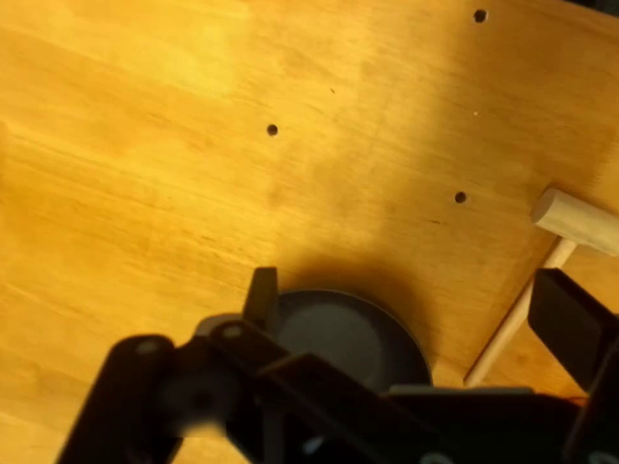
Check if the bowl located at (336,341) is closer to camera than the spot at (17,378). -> yes
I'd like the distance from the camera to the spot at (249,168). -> The depth is 39.3 cm.
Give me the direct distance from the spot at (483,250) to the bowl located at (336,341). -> Approximately 14.7 cm.
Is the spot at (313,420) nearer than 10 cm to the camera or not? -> yes
